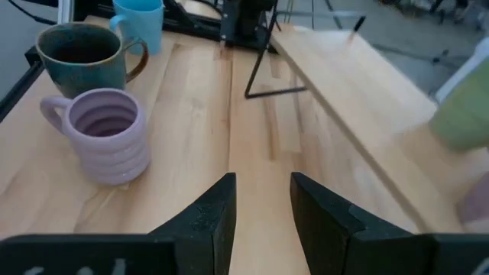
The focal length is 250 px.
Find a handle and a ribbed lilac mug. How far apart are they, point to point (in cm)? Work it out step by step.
Handle: pixel (51, 102), depth ≈ 28.4 cm
Ribbed lilac mug: pixel (101, 122), depth ≈ 32.7 cm
Difference in the image plane ≈ 3.9 cm
Depth difference = 32.7 - 28.4 = 4.3 cm
Straight-line distance = sqrt(difference in the image plane^2 + depth difference^2) = sqrt(3.9^2 + 4.3^2) = 5.8 cm
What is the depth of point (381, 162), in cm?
27.8
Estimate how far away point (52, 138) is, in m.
0.354
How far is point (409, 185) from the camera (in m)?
0.266
